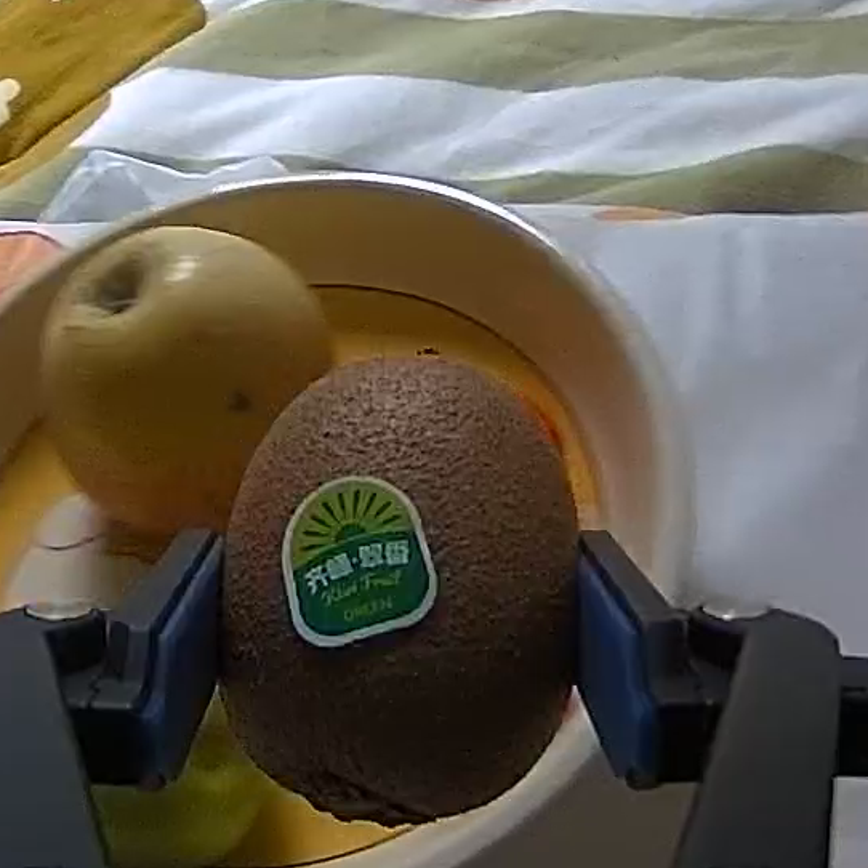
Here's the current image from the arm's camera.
To make 'the brown kiwi is ___ the camera than the yellow apple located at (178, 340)' false, which would you put in the blank, farther from or closer to?
=> farther from
If the green fruit located at (170, 831) rolls and bumps the brown kiwi, does the brown kiwi get pushed right or left as the camera sees it?
=> right
Suppose someone mistakenly exchanged the positions of the brown kiwi and the green fruit located at (170, 831). Would the brown kiwi end up on the right or left of the green fruit located at (170, 831) from this camera's view?
=> left
In OpenGL-style texture coordinates with v = 0 at the bottom of the image, which has the smaller v, the brown kiwi or the yellow apple?
=> the brown kiwi
A horizontal line sweeps down the photo from the top edge. Which of the yellow apple or the brown kiwi does it touch first?
=> the yellow apple
To put the yellow apple dead centre, is aiming the camera a bit more to the left the correct fix?
=> yes
